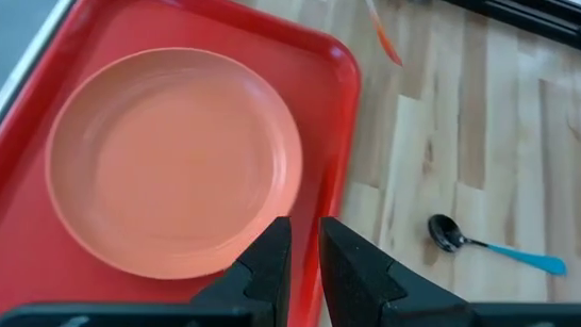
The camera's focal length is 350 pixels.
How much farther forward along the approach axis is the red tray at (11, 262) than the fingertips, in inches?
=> 6.9
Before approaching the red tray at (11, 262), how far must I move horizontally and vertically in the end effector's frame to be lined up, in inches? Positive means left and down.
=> (10.3, 5.2)
